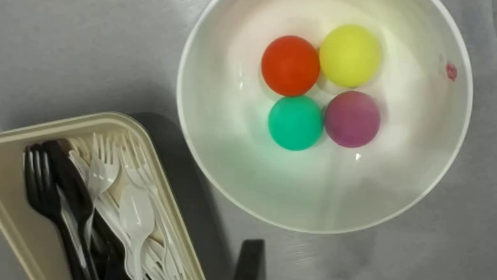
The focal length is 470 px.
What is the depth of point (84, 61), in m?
0.366
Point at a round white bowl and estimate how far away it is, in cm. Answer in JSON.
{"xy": [330, 189], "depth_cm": 35.6}
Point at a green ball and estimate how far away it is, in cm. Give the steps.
Location: (295, 116)
Opposite edges: (293, 97), (298, 150)
Apparent size = sqrt((298 - 293)**2 + (150 - 97)**2) = 53 px
Physical size ~ 3.7 cm
Depth = focal length * physical size / apparent size = 470 * 3.7 / 53 = 32.8 cm
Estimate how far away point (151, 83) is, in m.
0.371
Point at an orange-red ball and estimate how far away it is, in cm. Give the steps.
Location: (289, 56)
Opposite edges: (290, 35), (290, 96)
Apparent size = 96 - 35 = 61 px
Physical size ~ 3.8 cm
Depth = focal length * physical size / apparent size = 470 * 3.8 / 61 = 29.3 cm
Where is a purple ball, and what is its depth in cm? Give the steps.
Location: (352, 111)
Opposite edges: (339, 94), (364, 144)
Apparent size = sqrt((364 - 339)**2 + (144 - 94)**2) = 56 px
Physical size ~ 3.8 cm
Depth = focal length * physical size / apparent size = 470 * 3.8 / 56 = 31.9 cm
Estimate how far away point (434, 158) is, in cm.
31.0
